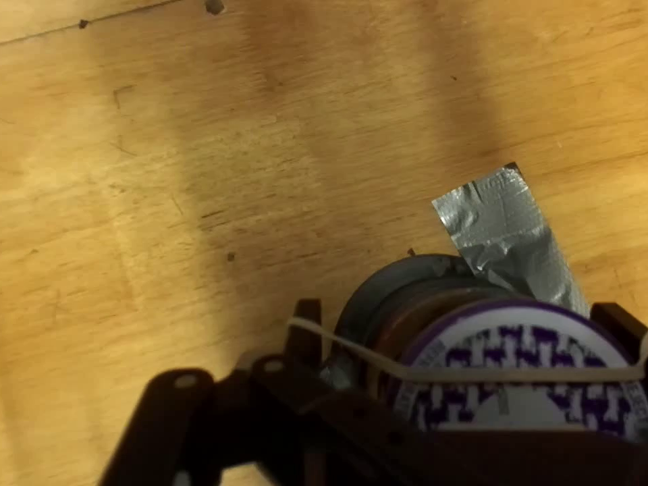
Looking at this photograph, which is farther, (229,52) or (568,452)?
(229,52)

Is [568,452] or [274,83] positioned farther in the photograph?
[274,83]

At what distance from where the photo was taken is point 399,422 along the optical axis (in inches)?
3.44

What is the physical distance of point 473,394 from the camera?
119 mm

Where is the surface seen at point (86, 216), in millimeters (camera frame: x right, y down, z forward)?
(-119, -13, 260)

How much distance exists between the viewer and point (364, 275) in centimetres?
25.0

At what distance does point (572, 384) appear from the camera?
0.12 meters

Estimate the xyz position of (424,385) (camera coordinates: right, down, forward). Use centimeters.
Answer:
(2.5, 3.5, 12.2)

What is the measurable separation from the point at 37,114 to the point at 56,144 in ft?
0.06

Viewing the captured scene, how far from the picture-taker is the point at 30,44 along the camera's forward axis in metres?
0.27

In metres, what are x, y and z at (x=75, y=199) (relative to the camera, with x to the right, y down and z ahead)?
(-0.125, -0.022, 0.260)

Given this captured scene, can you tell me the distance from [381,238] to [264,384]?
0.15 metres

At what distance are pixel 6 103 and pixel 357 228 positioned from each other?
189 millimetres

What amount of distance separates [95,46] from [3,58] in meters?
0.05

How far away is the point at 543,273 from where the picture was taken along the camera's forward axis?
24.4 centimetres

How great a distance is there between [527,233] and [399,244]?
6.5cm

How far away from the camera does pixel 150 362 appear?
25.5 centimetres

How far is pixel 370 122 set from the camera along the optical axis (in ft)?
0.83

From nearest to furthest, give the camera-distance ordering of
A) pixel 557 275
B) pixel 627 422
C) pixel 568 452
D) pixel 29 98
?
1. pixel 568 452
2. pixel 627 422
3. pixel 557 275
4. pixel 29 98

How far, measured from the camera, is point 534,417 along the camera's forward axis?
11.5cm

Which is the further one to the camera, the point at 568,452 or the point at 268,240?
the point at 268,240

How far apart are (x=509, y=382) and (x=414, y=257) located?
131 millimetres

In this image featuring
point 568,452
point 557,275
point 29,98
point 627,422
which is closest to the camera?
point 568,452
